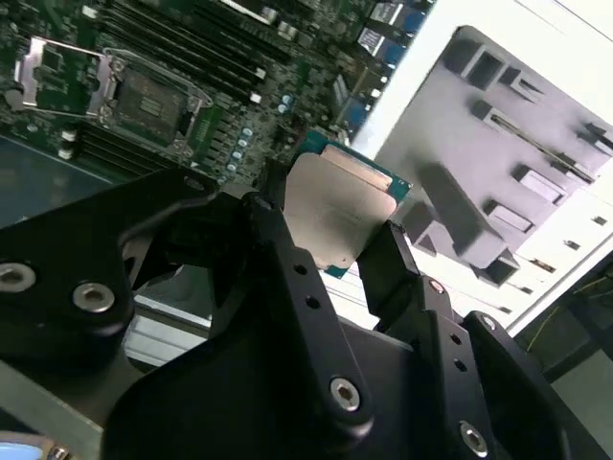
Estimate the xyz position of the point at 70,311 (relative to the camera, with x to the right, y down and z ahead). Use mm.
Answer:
(-35, 13, 56)

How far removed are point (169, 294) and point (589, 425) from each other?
6.746 feet

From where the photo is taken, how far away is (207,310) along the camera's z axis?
0.305 m

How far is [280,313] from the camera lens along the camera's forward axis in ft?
0.247

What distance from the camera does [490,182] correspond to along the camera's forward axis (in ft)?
1.341

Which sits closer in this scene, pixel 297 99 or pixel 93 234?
pixel 93 234

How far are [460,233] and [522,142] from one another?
158 millimetres

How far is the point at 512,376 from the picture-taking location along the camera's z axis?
9.6 cm

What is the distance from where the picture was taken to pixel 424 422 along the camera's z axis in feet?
0.235

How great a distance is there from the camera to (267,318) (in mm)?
80

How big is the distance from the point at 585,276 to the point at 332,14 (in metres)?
1.630

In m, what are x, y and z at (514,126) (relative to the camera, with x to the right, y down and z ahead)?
(0.199, -0.096, 0.357)

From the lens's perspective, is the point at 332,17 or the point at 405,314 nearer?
the point at 405,314

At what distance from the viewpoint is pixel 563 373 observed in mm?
1780

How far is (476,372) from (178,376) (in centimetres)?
6.5

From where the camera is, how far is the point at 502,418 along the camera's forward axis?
0.308 feet

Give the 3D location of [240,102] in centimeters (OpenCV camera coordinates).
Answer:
(-6.0, -11.8, 35.5)

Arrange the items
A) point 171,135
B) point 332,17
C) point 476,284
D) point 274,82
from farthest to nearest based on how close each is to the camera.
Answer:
1. point 476,284
2. point 171,135
3. point 274,82
4. point 332,17

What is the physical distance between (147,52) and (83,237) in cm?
32.1

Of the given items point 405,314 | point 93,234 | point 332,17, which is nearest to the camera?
point 93,234

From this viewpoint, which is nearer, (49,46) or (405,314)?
(405,314)

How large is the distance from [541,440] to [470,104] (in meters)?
0.348

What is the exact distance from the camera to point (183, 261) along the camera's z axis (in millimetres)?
102
